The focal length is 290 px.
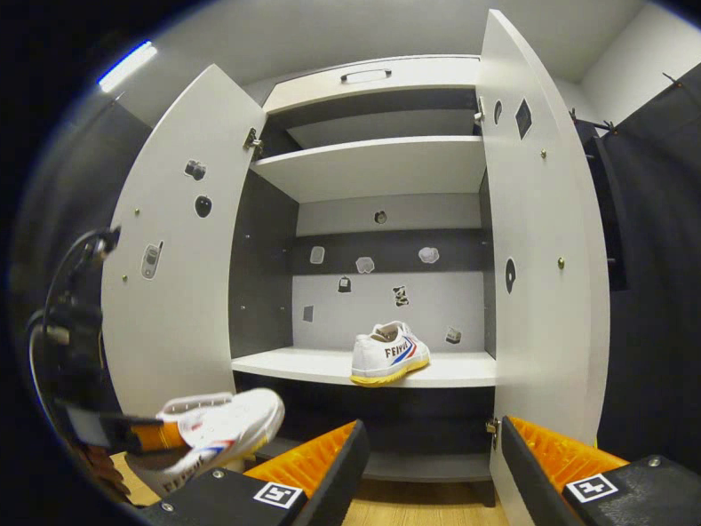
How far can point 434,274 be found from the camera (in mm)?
661

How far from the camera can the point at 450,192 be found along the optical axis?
0.692 metres

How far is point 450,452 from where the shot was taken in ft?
1.198

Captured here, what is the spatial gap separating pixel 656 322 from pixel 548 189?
0.955 m

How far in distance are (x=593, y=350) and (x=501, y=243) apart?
0.819 feet

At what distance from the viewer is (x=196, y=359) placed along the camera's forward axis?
15.67 inches

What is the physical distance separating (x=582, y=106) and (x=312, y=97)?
2.099m

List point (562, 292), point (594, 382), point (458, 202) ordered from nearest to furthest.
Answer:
point (594, 382), point (562, 292), point (458, 202)

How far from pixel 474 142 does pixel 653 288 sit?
0.860 m

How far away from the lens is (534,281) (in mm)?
205

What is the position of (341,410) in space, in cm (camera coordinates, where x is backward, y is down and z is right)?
(-61.3, 40.5, -4.4)

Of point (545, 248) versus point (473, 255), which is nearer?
point (545, 248)

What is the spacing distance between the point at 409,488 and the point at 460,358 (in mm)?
337

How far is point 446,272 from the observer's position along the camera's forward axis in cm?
65.3

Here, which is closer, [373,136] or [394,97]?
[394,97]

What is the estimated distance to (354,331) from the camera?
0.694 metres

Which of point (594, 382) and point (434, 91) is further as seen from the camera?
point (434, 91)

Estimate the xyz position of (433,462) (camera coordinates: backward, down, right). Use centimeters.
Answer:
(-34.2, 37.0, 11.0)

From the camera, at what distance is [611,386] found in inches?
21.66

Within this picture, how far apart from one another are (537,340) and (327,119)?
72.1 cm

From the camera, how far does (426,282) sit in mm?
663

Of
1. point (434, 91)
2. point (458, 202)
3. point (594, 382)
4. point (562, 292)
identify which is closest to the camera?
point (594, 382)

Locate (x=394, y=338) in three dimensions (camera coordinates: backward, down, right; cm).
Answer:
(-43.4, 13.6, 6.8)
